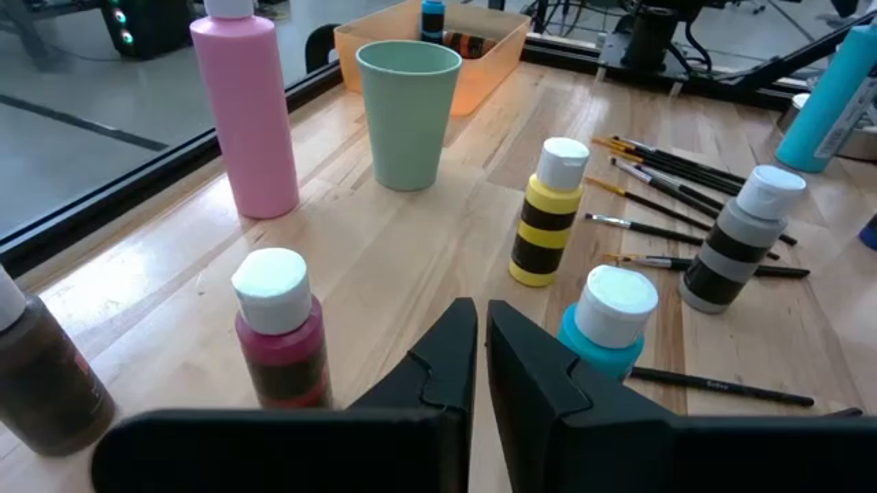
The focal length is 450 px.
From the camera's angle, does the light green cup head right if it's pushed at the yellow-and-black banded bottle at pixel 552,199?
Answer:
yes
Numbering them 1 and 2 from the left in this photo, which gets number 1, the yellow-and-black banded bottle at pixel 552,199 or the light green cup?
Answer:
the light green cup
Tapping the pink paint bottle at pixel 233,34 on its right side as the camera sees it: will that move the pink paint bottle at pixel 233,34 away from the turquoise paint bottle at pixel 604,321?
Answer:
yes
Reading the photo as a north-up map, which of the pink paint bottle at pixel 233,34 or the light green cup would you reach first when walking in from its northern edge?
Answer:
the pink paint bottle
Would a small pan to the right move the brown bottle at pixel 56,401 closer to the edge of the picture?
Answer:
yes
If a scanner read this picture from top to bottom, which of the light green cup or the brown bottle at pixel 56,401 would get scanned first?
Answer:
the light green cup
